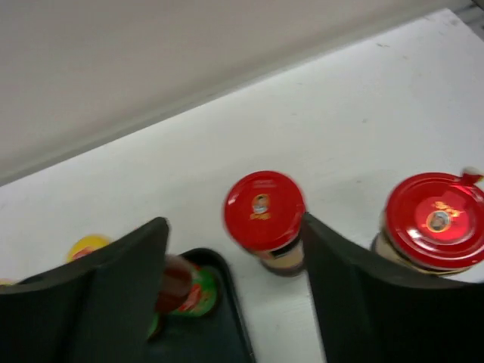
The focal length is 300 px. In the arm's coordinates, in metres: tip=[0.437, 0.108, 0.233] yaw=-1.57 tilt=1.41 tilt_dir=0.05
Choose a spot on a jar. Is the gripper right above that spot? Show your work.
Jar: at (265, 208)
Where the gripper would land: (300, 293)
Gap right in the image ≈ -0.001 m
Gap up in the image ≈ 0.041 m
Image right, in the arm's axes = (cos(yaw), sin(yaw)) = (cos(-1.57), sin(-1.57)) = (0.001, -1.000)
Image up, in the arm's axes = (-sin(yaw), cos(yaw)) = (1.000, 0.001)
Move = gap right * image right + gap up * image up = -0.001 * (0.001, -1.000) + 0.041 * (1.000, 0.001) = (0.041, 0.001) m
Goal = tip + move = (0.437, 0.108) + (0.041, 0.001) = (0.478, 0.109) m
Distance to move = sqrt(0.041^2 + 0.001^2) = 0.041 m
Lined up (within 0.02 m)? 0.041 >= 0.02, so no
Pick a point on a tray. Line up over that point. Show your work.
Tray: at (215, 336)
Where the gripper would land: (300, 293)
Gap right in the image ≈ -0.096 m
Gap up in the image ≈ -0.039 m
Image right, in the arm's axes = (cos(yaw), sin(yaw)) = (cos(-1.57), sin(-1.57)) = (0.001, -1.000)
Image up, in the arm's axes = (-sin(yaw), cos(yaw)) = (1.000, 0.001)
Move = gap right * image right + gap up * image up = -0.096 * (0.001, -1.000) + (-0.039) * (1.000, 0.001) = (-0.039, 0.096) m
Goal = tip + move = (0.437, 0.108) + (-0.039, 0.096) = (0.398, 0.204) m
Distance to move = sqrt((-0.039)^2 + 0.096^2) = 0.104 m
Lined up to begin with (within 0.02 m)? 0.104 >= 0.02, so no
